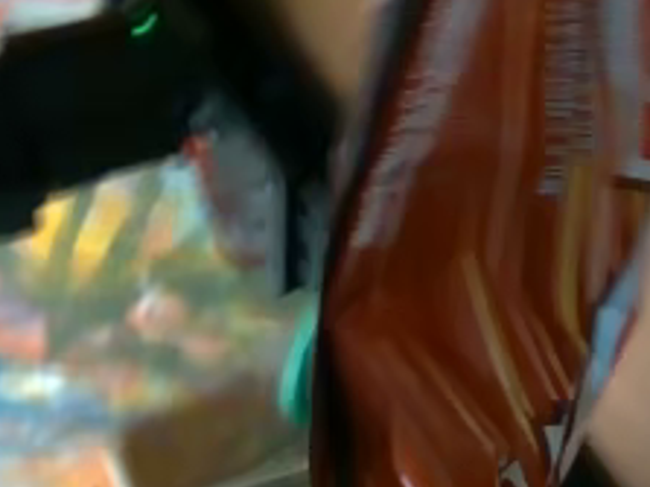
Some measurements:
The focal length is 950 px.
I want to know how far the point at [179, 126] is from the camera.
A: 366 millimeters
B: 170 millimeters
A: 366 millimeters

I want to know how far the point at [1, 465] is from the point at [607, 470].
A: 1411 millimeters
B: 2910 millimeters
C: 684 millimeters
A: 1411 millimeters

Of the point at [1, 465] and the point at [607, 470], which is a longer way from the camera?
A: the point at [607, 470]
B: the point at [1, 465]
B: the point at [1, 465]

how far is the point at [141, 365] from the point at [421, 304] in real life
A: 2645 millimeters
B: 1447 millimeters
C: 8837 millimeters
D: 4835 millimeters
B: 1447 millimeters

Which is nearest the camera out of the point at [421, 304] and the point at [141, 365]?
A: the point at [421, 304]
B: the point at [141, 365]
A: the point at [421, 304]

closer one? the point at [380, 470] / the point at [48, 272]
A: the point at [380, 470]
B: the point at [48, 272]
A: the point at [380, 470]

